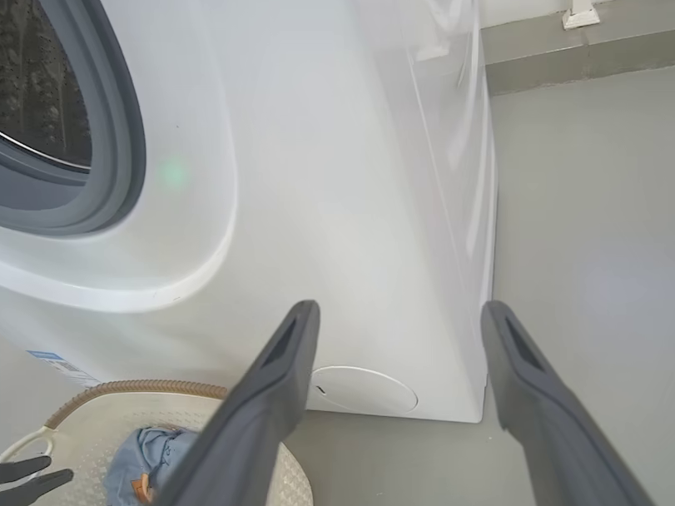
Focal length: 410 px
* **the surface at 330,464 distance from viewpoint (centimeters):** 42
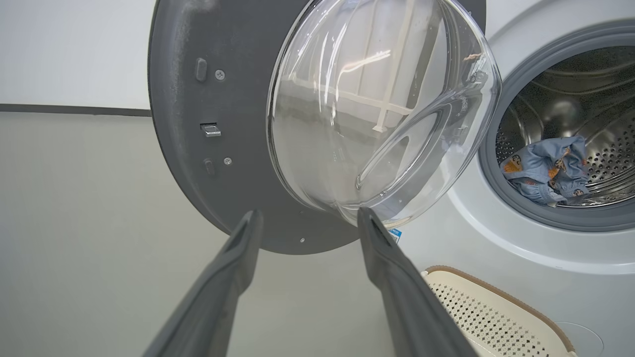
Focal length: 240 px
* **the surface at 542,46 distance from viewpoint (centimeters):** 33
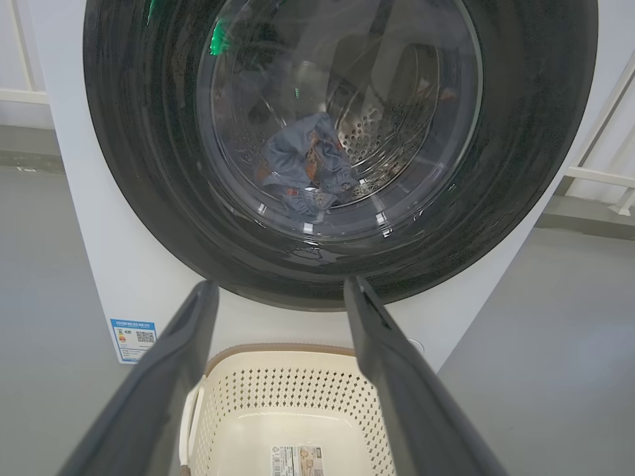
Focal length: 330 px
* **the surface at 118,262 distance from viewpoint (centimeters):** 38
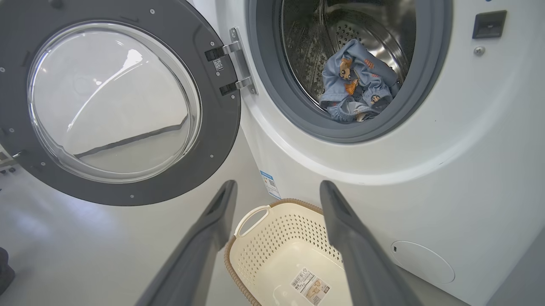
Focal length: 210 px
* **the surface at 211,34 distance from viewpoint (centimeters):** 38
